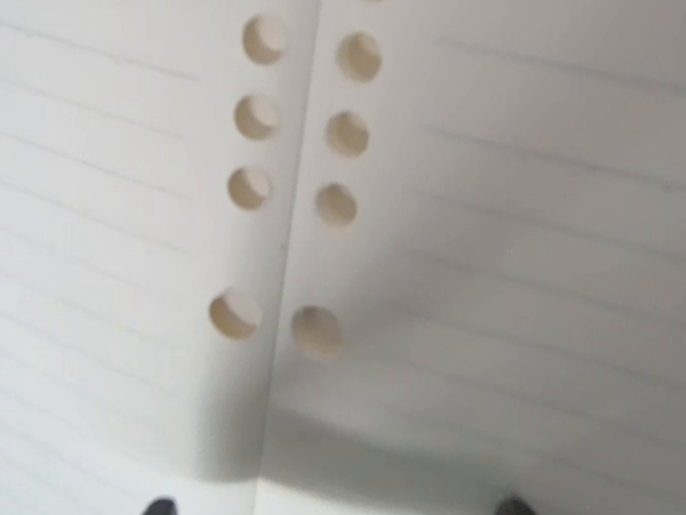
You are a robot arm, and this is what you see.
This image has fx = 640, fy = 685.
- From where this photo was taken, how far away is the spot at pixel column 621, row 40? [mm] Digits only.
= 70
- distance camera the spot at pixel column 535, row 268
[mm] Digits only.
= 83
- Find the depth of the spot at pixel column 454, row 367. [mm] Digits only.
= 93
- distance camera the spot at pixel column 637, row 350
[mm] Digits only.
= 84
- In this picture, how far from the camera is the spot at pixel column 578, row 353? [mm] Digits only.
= 87
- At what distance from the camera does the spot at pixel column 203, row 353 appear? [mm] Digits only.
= 105
